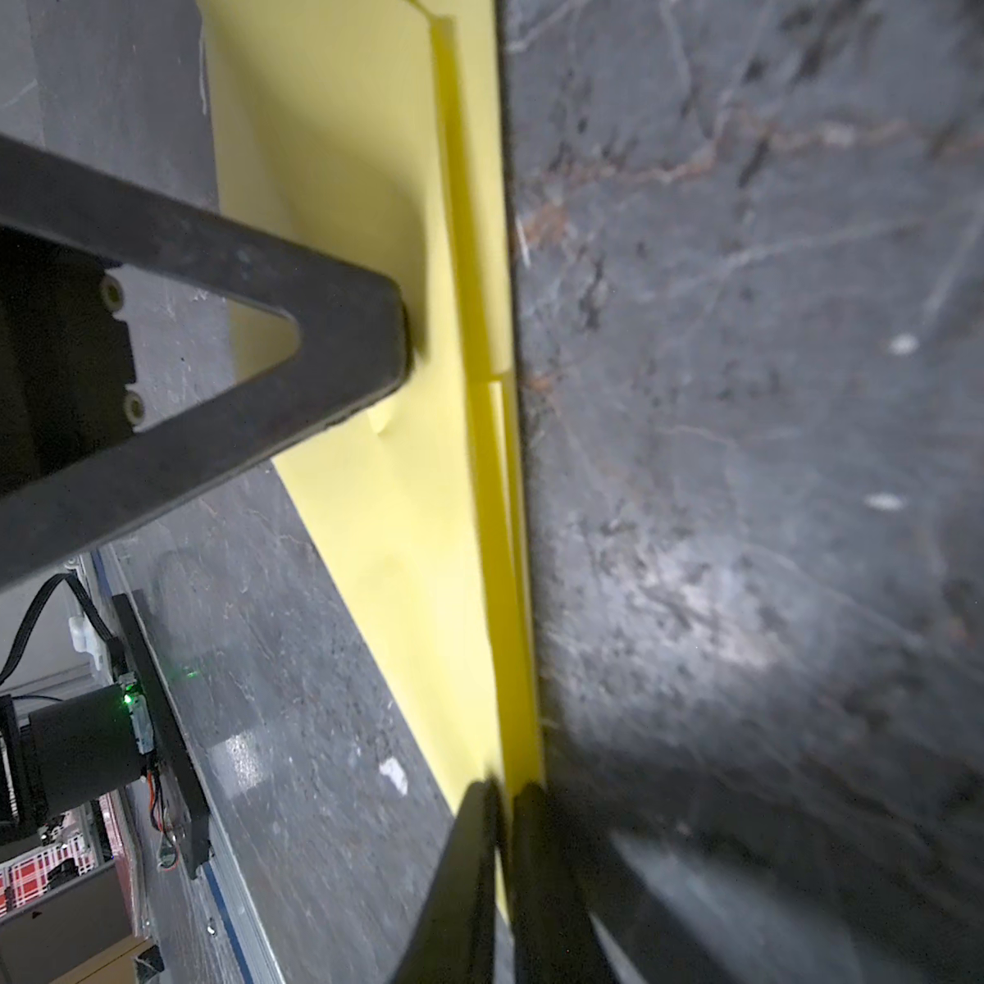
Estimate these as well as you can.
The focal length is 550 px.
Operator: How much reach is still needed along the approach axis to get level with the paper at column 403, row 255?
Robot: 3.6 cm in the pointing direction.
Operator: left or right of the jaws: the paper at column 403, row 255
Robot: Left, as far as I can tell.
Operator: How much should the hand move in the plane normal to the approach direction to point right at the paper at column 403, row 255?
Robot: Shift 1.6 cm left and 7.9 cm up.
